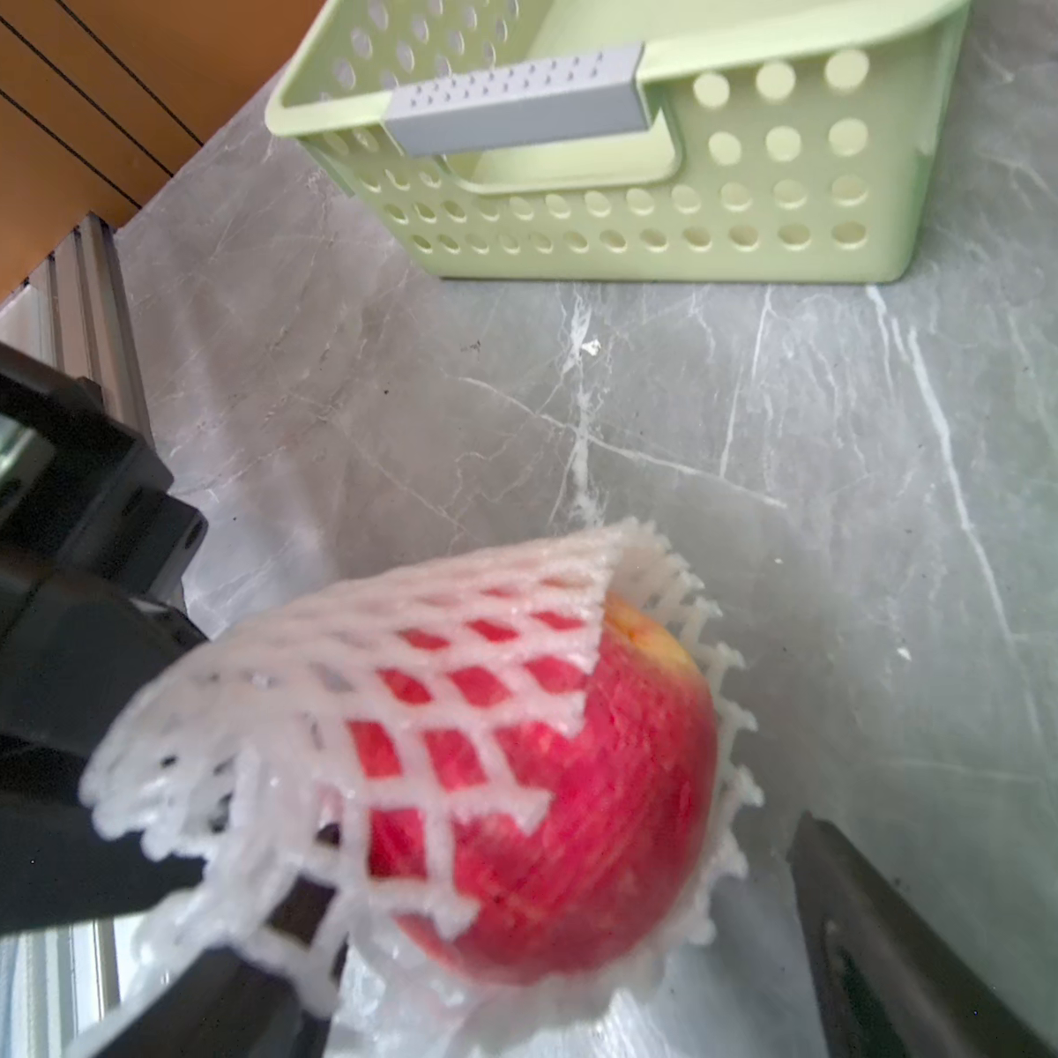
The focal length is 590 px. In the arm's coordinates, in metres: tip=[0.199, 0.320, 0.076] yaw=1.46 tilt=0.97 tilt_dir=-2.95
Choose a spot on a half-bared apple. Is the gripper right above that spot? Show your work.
Half-bared apple: pixel (600, 789)
Going straight down, the gripper lands at: (580, 855)
Error right in the picture ≈ 0.011 m
Error up in the picture ≈ 0.008 m
Picture right, in the arm's axes = (cos(yaw), sin(yaw)) = (cos(1.46), sin(1.46)) = (0.111, 0.994)
Picture up, in the arm's axes = (-sin(yaw), cos(yaw)) = (-0.994, 0.111)
Move = error right × picture right + error up × picture up = 0.011 × (0.111, 0.994) + 0.008 × (-0.994, 0.111) = (-0.007, 0.012) m
Goal = tip + move = (0.199, 0.320) + (-0.007, 0.012) = (0.192, 0.332) m
Distance to move = √((-0.007)² + 0.012²) = 0.014 m
Lined up (within 0.02 m)? 0.014 < 0.02, so yes
